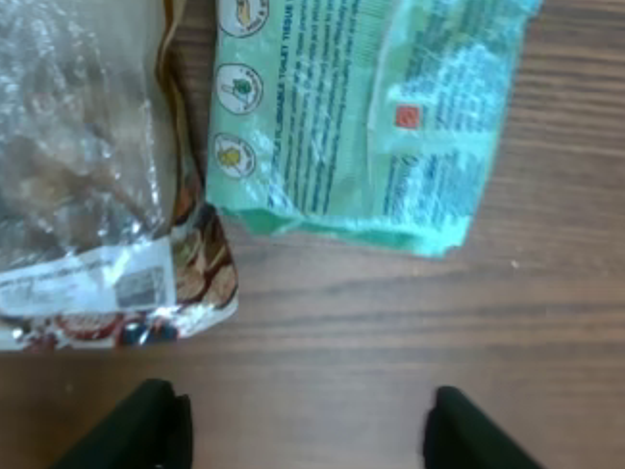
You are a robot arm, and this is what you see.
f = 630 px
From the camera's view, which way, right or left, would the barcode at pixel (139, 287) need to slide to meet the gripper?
right
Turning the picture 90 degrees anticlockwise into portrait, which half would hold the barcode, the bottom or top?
bottom
